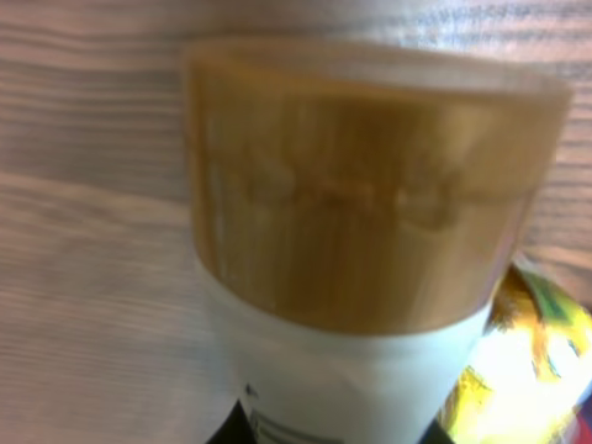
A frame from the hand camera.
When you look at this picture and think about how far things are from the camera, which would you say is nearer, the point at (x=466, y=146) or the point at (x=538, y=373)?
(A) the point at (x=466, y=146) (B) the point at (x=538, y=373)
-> B
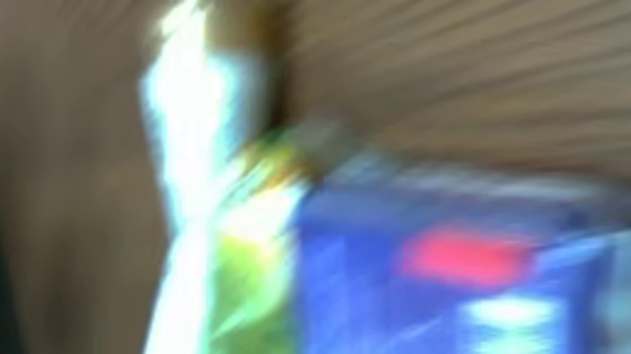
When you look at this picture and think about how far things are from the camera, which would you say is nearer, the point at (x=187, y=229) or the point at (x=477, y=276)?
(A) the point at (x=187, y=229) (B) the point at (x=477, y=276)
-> B
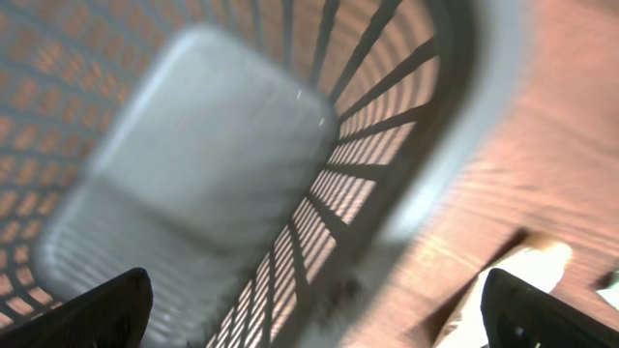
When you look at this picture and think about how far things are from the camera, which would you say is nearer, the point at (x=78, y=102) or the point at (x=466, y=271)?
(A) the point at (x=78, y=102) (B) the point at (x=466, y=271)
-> A
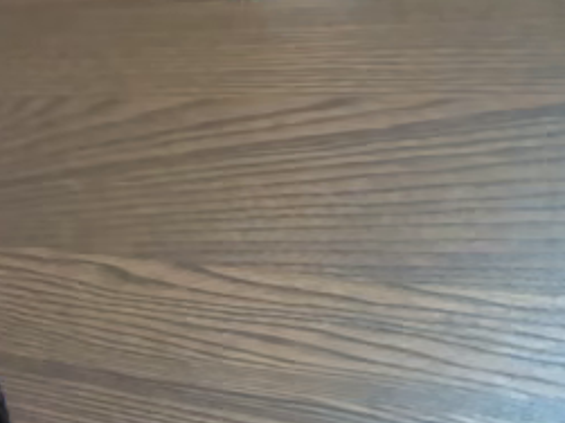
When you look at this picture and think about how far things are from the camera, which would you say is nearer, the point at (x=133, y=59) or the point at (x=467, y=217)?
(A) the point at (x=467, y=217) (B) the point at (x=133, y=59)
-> A
